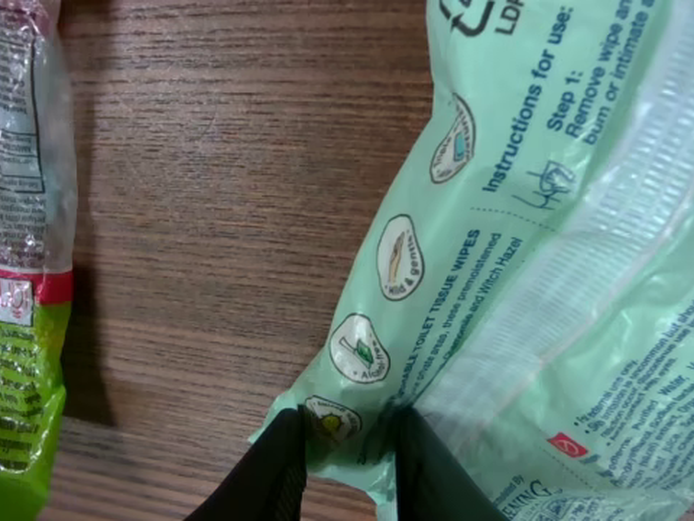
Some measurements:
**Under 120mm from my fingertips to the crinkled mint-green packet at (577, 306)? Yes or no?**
yes

